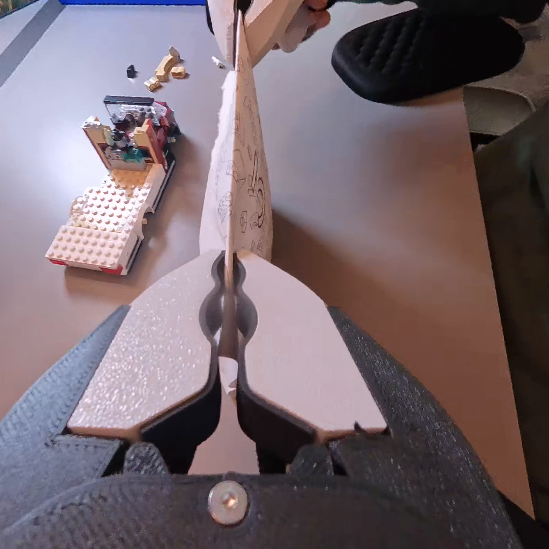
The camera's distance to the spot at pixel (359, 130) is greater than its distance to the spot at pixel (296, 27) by 11.8 cm.
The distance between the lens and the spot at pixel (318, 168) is 31.8 cm.
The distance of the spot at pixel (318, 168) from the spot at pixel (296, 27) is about 11.7 cm.
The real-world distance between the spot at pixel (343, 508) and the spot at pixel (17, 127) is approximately 49.3 cm.
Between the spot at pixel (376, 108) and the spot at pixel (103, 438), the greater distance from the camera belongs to the spot at pixel (376, 108).
